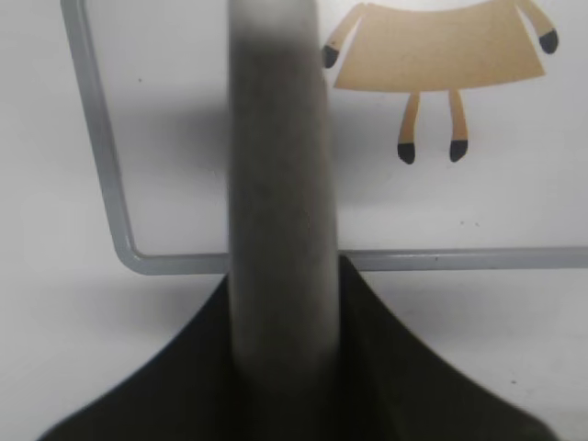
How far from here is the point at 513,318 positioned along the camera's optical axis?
0.552 ft

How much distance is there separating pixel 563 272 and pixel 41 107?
0.189m

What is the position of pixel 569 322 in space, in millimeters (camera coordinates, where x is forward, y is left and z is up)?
(167, -100, -44)

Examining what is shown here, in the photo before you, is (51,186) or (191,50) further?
(51,186)

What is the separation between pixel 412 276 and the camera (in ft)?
0.544

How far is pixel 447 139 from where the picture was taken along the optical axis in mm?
139

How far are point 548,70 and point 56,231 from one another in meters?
0.175

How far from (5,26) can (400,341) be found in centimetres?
15.2

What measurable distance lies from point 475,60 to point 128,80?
0.345 ft

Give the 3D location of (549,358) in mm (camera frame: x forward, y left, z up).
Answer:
(173, -97, -59)

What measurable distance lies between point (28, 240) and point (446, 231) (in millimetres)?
155

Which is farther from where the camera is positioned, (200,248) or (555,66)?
(200,248)

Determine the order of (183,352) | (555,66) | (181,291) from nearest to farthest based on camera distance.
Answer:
1. (183,352)
2. (555,66)
3. (181,291)

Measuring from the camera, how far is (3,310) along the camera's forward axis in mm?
189

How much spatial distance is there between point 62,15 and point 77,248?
83 millimetres

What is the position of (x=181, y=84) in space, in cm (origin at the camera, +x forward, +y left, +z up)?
(14.2, 3.6, 3.7)

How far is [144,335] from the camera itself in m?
0.187

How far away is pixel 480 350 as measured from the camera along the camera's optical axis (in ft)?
0.575

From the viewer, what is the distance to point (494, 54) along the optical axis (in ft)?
0.424

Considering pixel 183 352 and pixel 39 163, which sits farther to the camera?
pixel 39 163

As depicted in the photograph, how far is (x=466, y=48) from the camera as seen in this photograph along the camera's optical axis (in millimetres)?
129

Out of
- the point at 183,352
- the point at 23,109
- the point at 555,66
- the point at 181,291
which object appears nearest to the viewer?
the point at 183,352

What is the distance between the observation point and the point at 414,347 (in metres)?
0.078
